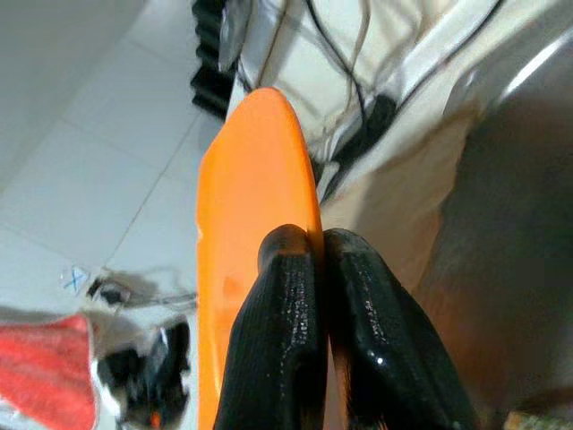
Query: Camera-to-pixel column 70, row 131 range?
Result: 0.893 m
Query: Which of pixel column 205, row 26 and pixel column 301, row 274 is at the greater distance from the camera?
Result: pixel column 205, row 26
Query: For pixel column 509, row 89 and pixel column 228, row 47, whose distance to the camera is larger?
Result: pixel column 228, row 47
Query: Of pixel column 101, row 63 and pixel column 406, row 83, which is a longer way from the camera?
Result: pixel column 101, row 63
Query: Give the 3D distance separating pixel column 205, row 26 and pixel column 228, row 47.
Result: 0.165 m
